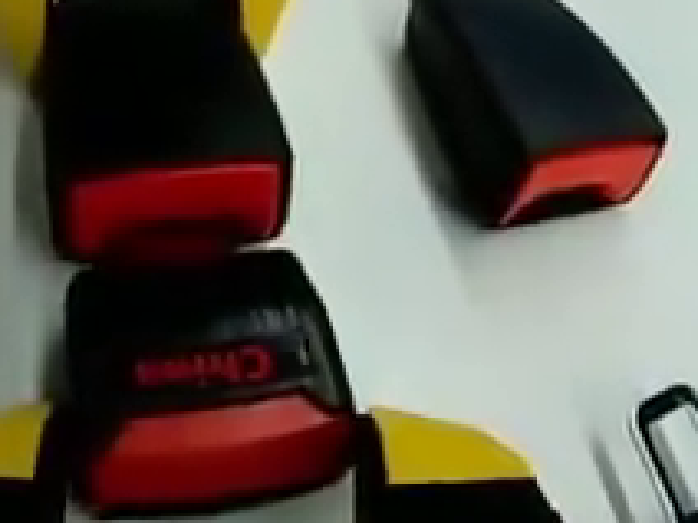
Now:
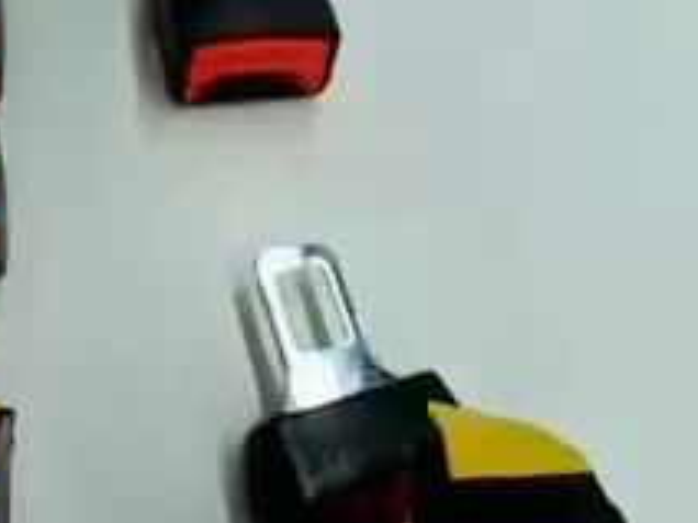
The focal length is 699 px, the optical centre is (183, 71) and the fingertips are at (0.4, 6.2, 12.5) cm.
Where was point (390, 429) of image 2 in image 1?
out of view
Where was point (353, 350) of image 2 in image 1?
out of view
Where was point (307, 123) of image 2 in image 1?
[618, 235]
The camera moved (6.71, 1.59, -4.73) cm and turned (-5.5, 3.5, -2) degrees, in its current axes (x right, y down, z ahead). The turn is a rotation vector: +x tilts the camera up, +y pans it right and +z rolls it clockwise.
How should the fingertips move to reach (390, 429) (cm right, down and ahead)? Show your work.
Match in image 1: out of view, so can't triangulate
Depth ≈ 13.4 cm
Right of the camera ≈ 4.5 cm
Down from the camera ≈ 7.8 cm
From the fingertips = (right, down, depth) − fingertips = (4.5, 7.8, 13.4) − (0.4, 6.2, 12.5) = (4.1, 1.6, 0.9) cm
If I closed now, would that point be between the fingertips? maybe
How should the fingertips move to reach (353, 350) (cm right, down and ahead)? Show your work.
Match in image 1: out of view, so can't triangulate
Depth ≈ 16.0 cm
Right of the camera ≈ 4.2 cm
Down from the camera ≈ 6.9 cm
From the fingertips = (right, down, depth) − fingertips = (4.2, 6.9, 16.0) − (0.4, 6.2, 12.5) = (3.8, 0.7, 3.5) cm
If I closed now, would that point be between the fingertips? no
